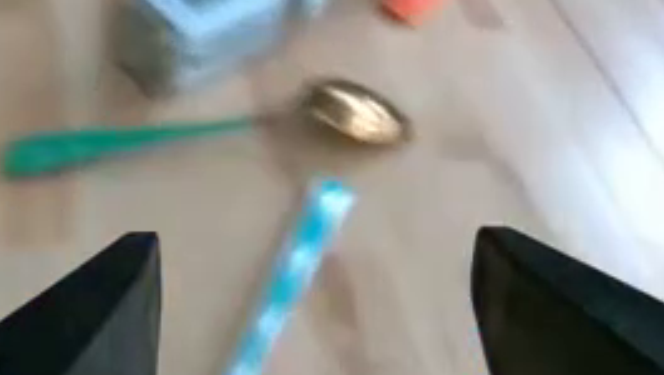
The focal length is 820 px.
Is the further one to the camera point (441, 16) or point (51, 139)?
point (441, 16)

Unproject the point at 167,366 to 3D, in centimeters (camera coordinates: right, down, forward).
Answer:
(-6.3, 6.7, 31.0)

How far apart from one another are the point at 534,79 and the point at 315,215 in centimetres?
18.3

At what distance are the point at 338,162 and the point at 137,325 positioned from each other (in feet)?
1.009

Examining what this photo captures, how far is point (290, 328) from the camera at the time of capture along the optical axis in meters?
0.334

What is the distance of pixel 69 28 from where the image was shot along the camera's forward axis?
1.317 feet

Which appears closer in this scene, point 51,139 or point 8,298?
point 8,298

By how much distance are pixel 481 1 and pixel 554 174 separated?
0.444 ft

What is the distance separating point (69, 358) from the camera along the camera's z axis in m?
0.069

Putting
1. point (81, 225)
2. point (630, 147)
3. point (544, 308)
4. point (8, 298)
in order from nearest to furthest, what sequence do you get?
point (544, 308) < point (8, 298) < point (81, 225) < point (630, 147)

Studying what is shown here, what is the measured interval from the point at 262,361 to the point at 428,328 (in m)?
0.074

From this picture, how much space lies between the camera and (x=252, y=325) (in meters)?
0.317

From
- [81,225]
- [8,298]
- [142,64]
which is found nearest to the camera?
[8,298]

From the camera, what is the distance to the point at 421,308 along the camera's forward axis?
1.175 feet

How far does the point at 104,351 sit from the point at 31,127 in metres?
0.306

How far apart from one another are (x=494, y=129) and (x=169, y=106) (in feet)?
0.561

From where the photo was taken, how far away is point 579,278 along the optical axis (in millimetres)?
92

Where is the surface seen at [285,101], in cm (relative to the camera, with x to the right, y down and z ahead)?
(-2.4, -4.3, 41.0)

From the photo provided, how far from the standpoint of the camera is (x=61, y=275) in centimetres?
32.0

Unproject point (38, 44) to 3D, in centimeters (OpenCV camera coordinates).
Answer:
(-14.5, -7.1, 39.0)

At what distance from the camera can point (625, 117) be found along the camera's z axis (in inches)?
18.65

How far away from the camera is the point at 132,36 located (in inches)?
14.80

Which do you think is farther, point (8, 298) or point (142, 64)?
point (142, 64)
